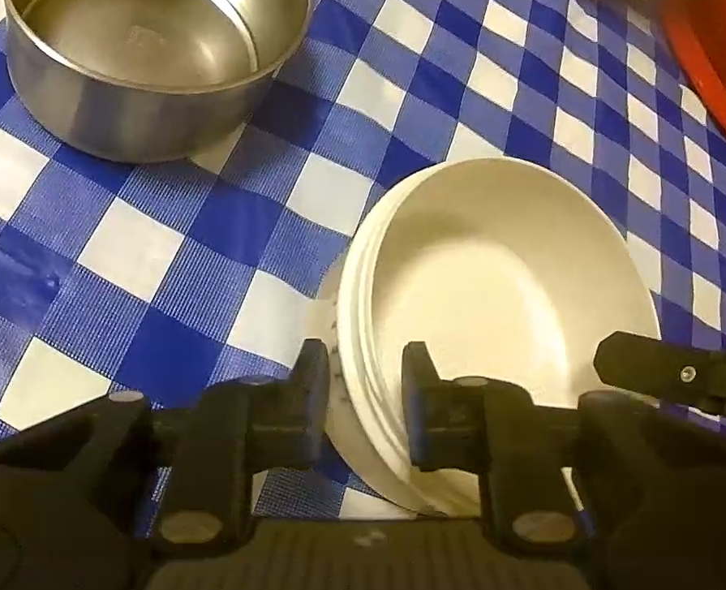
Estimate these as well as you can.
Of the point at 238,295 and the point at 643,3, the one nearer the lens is the point at 238,295.
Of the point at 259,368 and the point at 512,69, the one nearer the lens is the point at 259,368.
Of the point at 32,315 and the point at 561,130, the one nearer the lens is the point at 32,315.
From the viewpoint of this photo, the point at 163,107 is 6.6 inches away.
